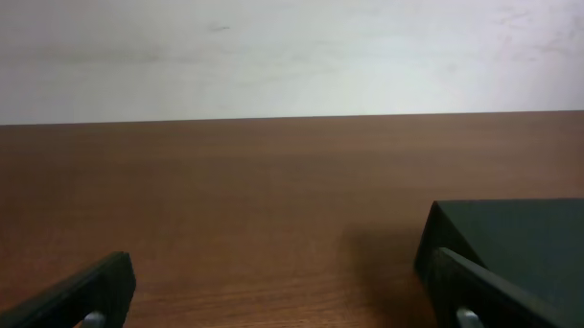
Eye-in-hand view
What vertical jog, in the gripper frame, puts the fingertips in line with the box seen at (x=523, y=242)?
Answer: Down by 84 mm.
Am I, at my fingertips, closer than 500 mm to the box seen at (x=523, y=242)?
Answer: Yep.
